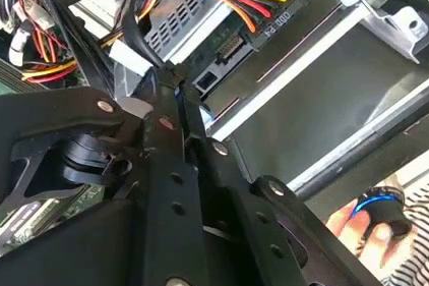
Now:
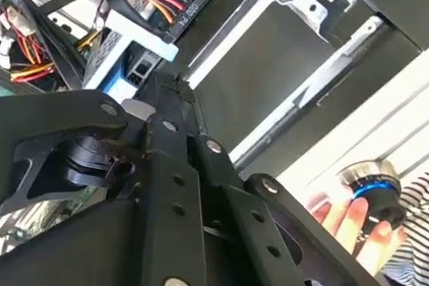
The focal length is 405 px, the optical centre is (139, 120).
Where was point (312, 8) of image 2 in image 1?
[412, 25]
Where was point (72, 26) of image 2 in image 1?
[87, 20]
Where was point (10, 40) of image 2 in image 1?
[26, 33]
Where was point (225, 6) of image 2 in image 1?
[310, 17]
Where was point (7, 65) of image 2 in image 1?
[19, 63]
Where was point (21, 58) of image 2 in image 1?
[34, 55]
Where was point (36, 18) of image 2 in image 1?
[58, 11]
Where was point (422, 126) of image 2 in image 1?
out of view
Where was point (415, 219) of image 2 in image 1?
hidden
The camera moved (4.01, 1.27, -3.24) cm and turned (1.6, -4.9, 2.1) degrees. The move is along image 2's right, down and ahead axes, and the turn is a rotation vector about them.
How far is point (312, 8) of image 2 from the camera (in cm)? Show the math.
Match in image 1: (412, 25)
Lens distortion: too large to triangulate
Estimated depth ≈ 17.7 cm
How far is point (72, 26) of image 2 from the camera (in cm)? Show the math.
Match in image 1: (87, 20)
Lens distortion: small
With the camera's turn undone = (87, 20) rotated by (-1.6, 4.9, -2.1) degrees = (119, 34)
Disparity in x = 119 − 72 = 47 px
Pixels from centre = 119 − 139 = -20 px
Depth = (focal length × move right − pixels from centre × move ahead) ÷ disparity = (405 × 4.01 − (-20) × (-3.24)) ÷ 47 = (1624.05 − 64.8) ÷ 47 = 1559.25 ÷ 47 = 33.2 cm
